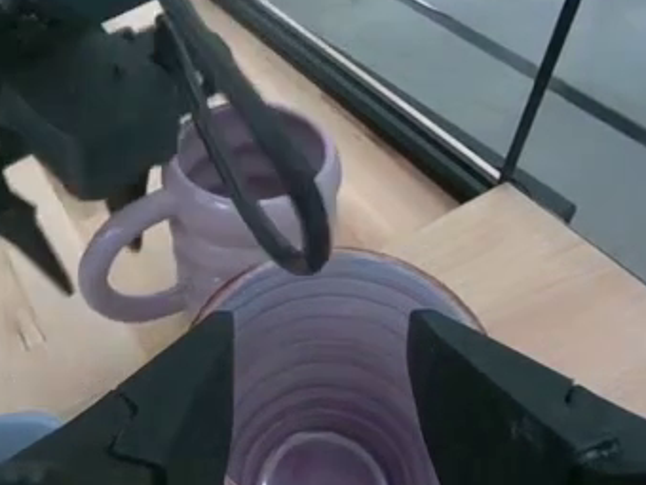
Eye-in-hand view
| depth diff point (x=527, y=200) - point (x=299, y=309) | 16 centimetres |
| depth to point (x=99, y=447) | 6 centimetres |
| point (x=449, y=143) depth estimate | 44 centimetres |
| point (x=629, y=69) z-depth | 217 centimetres |
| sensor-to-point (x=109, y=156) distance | 21 centimetres |
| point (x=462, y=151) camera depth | 44 centimetres |
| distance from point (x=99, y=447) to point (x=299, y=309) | 15 centimetres |
